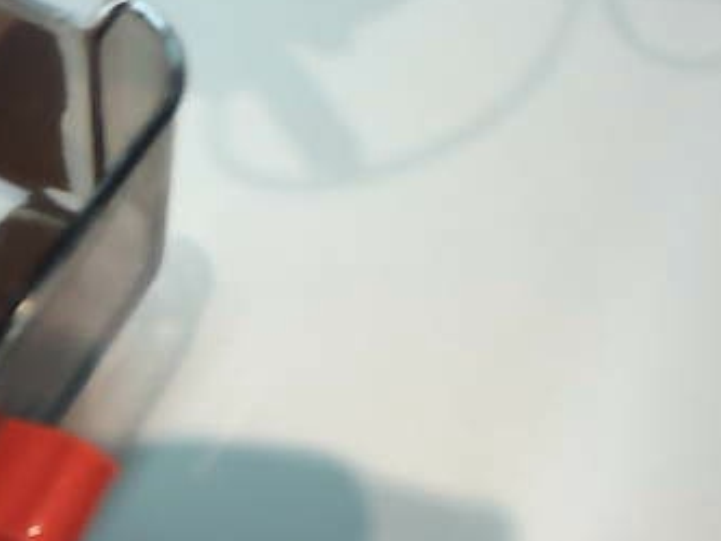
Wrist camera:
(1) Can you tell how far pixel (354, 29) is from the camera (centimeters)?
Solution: Looks like 36 cm.
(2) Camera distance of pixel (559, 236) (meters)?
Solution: Depth: 0.32 m.
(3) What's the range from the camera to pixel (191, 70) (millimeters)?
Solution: Its depth is about 331 mm.
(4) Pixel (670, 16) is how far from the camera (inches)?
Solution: Roughly 15 in.
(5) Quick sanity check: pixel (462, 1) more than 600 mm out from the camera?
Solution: no
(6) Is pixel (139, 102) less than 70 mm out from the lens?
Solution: no
